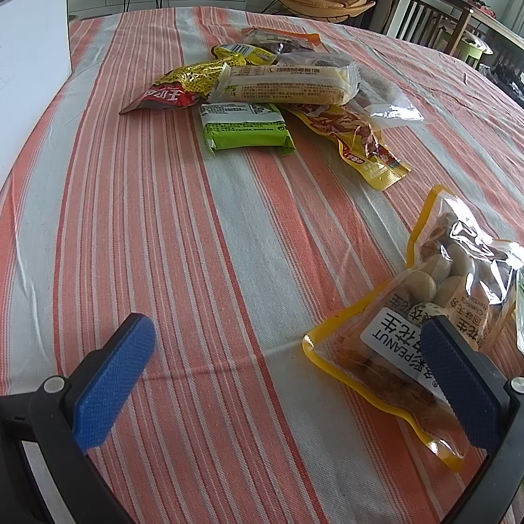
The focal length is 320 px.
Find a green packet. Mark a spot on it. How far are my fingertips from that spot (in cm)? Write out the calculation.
Where the fingertips would meet: at (285, 309), depth: about 13.1 cm
Green packet: at (229, 124), depth: about 18.5 cm
Forward = object depth - fingertip depth = 18.5 - 13.1 = 5.4 cm
Right of the fingertips: about -3.5 cm
Down from the fingertips: about -9.9 cm
Distance = sqrt(forward^2 + right^2 + down^2) = sqrt(5.4^2 + (-3.5)^2 + (-9.9)^2) = 11.8 cm
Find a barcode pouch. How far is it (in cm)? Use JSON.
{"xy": [459, 273], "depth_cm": 12.9}
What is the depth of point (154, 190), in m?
0.16
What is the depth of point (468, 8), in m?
1.33
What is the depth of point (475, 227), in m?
0.16
